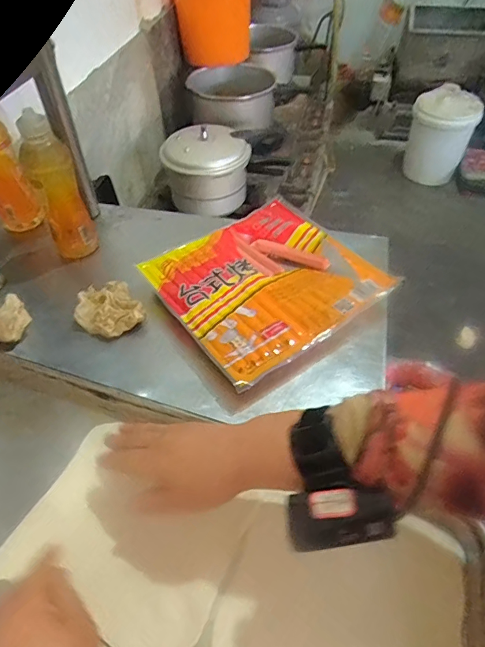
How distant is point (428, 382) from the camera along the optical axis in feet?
4.001

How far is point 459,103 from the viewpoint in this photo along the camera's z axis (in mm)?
2137

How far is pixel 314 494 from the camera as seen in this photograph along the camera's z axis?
0.305 meters

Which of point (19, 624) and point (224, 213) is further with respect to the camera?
point (224, 213)

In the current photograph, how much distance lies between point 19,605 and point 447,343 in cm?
164.4

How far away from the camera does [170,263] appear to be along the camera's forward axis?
2.202 ft

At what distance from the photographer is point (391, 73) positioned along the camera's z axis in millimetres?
2261

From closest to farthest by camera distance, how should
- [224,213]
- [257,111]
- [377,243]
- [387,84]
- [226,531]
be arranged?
1. [226,531]
2. [377,243]
3. [224,213]
4. [257,111]
5. [387,84]

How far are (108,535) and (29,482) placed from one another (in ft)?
0.348

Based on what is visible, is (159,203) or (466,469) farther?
(159,203)

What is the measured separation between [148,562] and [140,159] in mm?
1432

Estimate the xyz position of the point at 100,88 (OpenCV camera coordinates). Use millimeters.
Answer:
(-411, -683, 1281)

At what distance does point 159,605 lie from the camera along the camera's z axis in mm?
373

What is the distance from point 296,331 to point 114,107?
1141 millimetres

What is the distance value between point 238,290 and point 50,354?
0.913 ft

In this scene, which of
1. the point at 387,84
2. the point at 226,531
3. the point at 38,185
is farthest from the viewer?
the point at 387,84

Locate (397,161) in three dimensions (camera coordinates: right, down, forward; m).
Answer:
(0.832, -0.869, 2.371)

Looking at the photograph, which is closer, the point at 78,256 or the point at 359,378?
the point at 359,378

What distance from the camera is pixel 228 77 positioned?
5.761 ft

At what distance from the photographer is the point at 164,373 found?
0.582m

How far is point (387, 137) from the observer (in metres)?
2.574

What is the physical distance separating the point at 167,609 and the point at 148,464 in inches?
4.88

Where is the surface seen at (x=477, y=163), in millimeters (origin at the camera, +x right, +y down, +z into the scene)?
(1271, -862, 2385)
